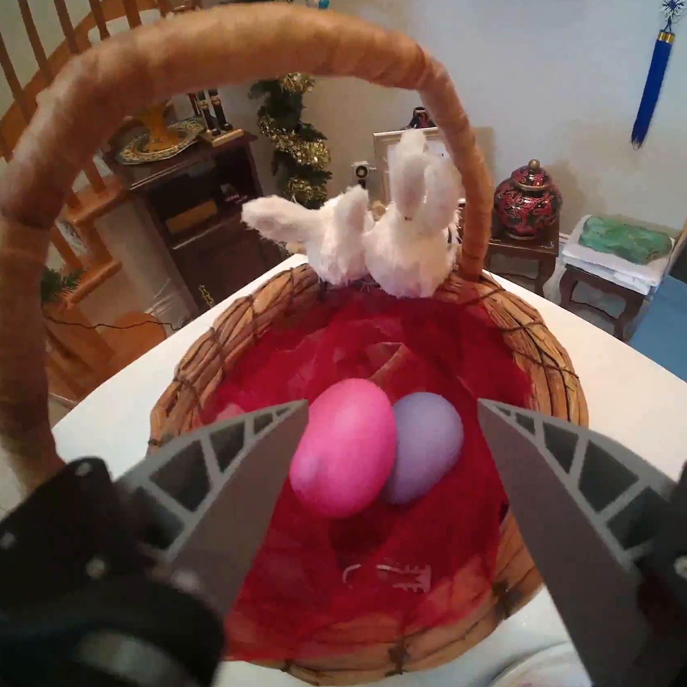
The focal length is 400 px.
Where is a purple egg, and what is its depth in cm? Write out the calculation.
Pixel: (423, 447)
Opposite edges: (418, 499), (432, 393)
Size in the image = sqrt((432 - 418)^2 + (499 - 393)^2) = 107 px
True size ≈ 4.6 cm
Depth = focal length * true size / size in the image = 400 * 4.6 / 107 = 17.2 cm
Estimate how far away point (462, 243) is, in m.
0.235
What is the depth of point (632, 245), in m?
1.141
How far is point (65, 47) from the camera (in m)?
0.855
